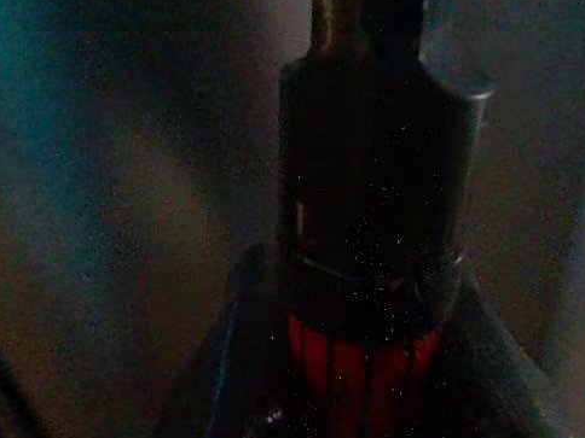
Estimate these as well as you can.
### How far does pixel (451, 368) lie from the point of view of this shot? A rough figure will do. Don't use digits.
six centimetres

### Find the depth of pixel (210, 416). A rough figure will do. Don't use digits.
six centimetres

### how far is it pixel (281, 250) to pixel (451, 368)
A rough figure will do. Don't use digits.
three centimetres

